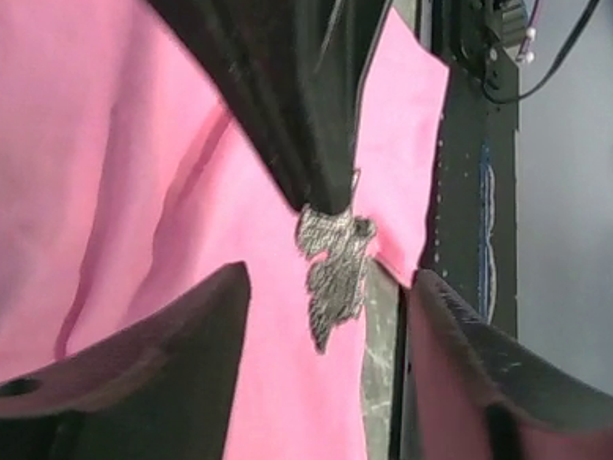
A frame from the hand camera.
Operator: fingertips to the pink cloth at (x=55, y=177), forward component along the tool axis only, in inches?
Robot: 2.4in or so.
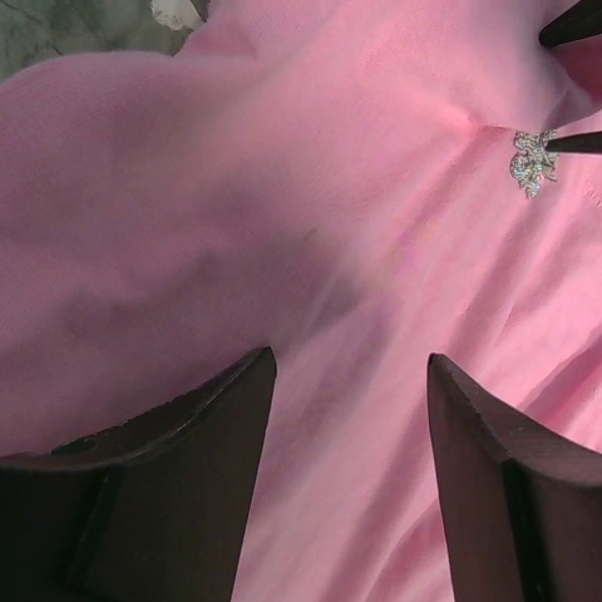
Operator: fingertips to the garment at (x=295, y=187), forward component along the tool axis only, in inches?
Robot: 1.4in or so.
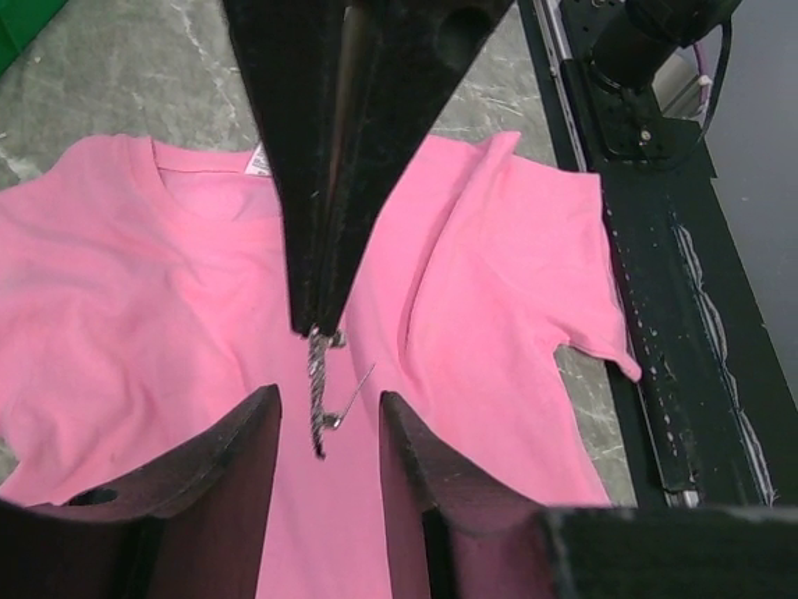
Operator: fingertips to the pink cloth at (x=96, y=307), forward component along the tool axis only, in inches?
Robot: 6.4in or so.
